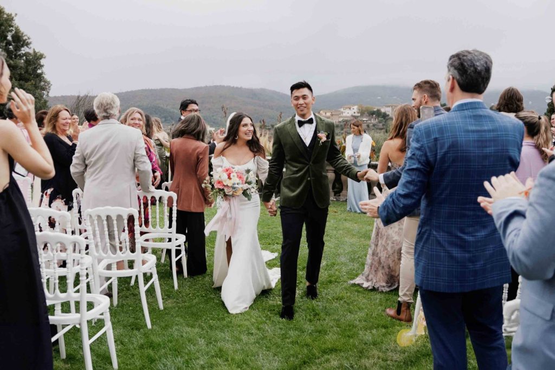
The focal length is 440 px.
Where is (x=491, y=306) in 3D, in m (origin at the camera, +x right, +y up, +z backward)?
(1.24, -0.70, -2.54)

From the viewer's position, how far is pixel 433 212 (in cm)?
247

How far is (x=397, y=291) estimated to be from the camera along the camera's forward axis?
5.26 m

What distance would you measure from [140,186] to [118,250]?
135cm

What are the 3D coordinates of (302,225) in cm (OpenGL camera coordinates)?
(26, -42, -461)

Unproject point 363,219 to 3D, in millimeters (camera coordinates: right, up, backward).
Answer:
(1975, -780, -10055)

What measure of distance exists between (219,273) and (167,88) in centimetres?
4317

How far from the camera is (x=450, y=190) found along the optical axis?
7.88ft

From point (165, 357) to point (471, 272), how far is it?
102 inches

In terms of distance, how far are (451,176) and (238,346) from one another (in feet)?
8.13

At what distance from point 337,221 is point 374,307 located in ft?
15.9

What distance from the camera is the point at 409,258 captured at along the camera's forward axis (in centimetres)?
423

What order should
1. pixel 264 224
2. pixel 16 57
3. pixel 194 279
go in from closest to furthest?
pixel 194 279, pixel 264 224, pixel 16 57

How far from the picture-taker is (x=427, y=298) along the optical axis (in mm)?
2562

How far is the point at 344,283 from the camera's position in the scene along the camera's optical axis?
18.4ft

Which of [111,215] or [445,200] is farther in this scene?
[111,215]

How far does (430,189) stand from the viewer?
2.48 meters

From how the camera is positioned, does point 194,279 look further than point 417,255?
Yes

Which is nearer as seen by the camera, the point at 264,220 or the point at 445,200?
the point at 445,200

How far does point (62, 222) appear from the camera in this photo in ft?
11.5

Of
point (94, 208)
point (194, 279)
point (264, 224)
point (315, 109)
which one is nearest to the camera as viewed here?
point (94, 208)

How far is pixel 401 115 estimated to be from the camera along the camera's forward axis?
14.6 ft

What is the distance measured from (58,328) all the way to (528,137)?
14.8 feet
